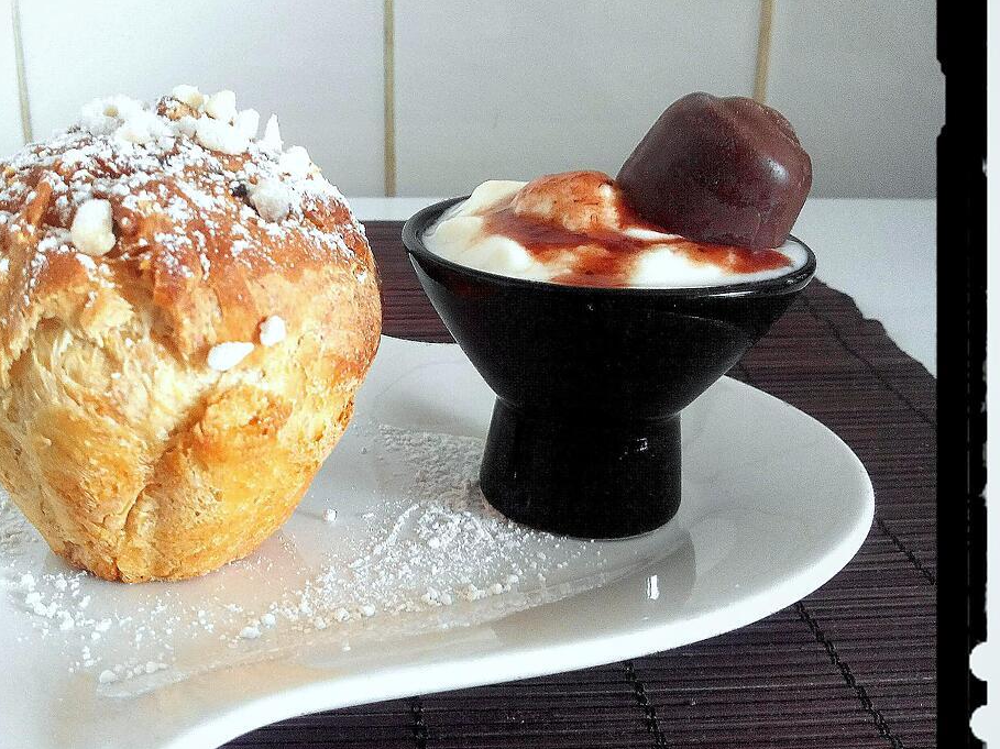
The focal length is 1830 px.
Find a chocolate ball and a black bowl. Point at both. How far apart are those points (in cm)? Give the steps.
Chocolate ball: pixel (718, 173), depth ~ 35.4 cm
Black bowl: pixel (590, 383), depth ~ 36.9 cm
Difference across the image ~ 4.7 cm
Depth difference = 36.9 - 35.4 = 1.5 cm
Distance = sqrt(difference across the image**2 + depth difference**2) = sqrt(4.7**2 + 1.5**2) = 4.9 cm
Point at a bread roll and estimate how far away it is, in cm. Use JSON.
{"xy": [154, 332], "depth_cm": 32.9}
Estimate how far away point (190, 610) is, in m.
0.352
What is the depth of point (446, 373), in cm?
45.9
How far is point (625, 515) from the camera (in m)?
0.381
